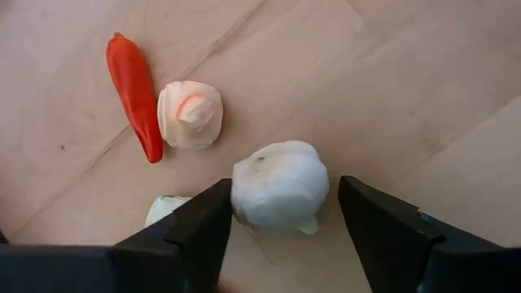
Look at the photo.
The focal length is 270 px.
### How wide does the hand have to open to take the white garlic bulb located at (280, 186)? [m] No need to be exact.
~0.03 m

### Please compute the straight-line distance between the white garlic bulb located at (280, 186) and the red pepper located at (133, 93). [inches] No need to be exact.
~3 in

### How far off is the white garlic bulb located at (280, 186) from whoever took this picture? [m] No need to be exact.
~0.09 m

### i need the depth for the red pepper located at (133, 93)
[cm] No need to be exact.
~11 cm

